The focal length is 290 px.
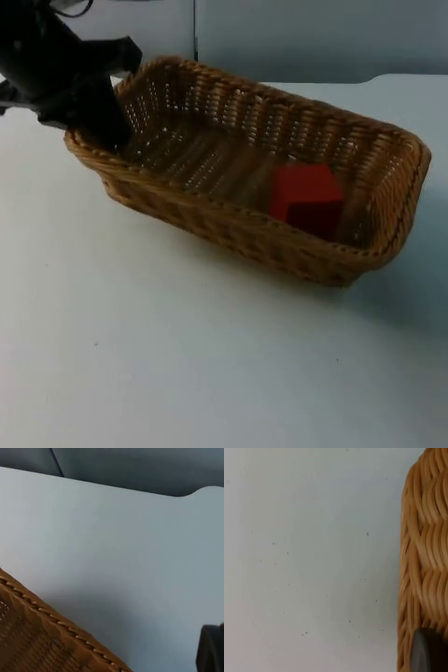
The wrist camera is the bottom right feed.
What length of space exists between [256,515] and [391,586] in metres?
0.108

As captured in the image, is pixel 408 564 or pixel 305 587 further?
pixel 305 587

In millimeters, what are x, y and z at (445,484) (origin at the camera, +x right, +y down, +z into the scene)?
(40, -28, 105)

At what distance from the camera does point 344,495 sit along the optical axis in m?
0.205

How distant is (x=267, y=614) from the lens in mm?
177

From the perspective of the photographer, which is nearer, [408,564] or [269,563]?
[408,564]

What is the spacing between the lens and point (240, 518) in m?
0.177

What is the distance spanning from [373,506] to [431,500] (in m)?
0.100

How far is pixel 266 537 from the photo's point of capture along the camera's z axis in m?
0.182

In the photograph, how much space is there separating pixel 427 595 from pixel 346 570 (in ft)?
0.319

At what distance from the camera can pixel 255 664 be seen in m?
0.171

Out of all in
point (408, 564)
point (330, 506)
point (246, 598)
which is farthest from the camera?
point (330, 506)

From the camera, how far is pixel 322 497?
201 mm

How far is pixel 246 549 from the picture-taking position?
0.577 ft

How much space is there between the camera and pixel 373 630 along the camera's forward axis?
20.6 cm

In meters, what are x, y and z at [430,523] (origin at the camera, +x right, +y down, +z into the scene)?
(0.038, -0.014, 0.115)

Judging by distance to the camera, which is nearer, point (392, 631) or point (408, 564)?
point (408, 564)

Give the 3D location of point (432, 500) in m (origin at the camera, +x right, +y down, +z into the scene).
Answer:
(0.039, -0.024, 0.114)

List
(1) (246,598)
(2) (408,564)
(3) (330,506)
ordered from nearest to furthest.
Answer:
(2) (408,564), (1) (246,598), (3) (330,506)

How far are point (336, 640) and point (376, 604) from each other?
0.128ft

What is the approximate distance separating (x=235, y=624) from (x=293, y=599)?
0.121ft

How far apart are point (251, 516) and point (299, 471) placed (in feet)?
0.150

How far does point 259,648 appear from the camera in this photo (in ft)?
0.568
